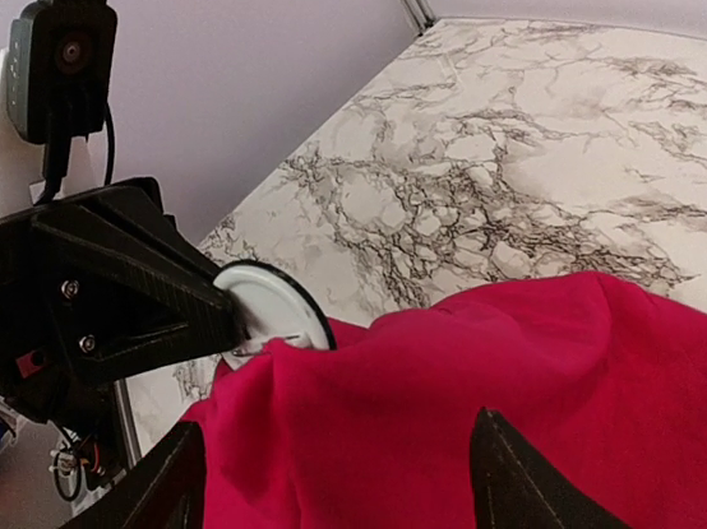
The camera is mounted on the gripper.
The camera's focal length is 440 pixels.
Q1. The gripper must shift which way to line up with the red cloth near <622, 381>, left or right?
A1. Right.

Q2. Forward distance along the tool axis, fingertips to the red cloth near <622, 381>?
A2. Approx. 7.7 centimeters.

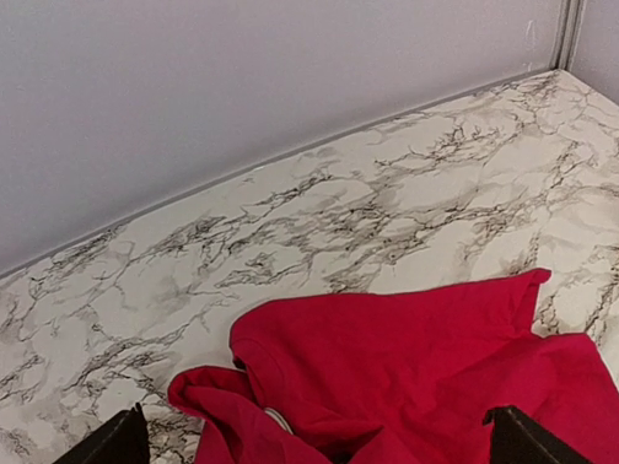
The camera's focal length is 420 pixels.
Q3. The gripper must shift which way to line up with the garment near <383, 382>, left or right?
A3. Right.

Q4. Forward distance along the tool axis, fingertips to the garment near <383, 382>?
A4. Approx. 18.2 centimeters.

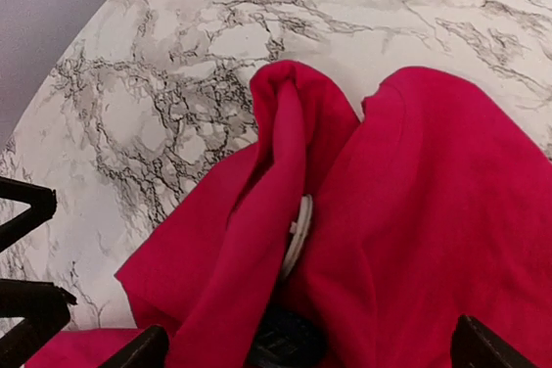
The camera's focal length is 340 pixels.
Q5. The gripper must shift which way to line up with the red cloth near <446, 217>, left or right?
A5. Right.

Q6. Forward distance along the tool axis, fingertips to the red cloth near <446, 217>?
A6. Approx. 7.0 centimeters.

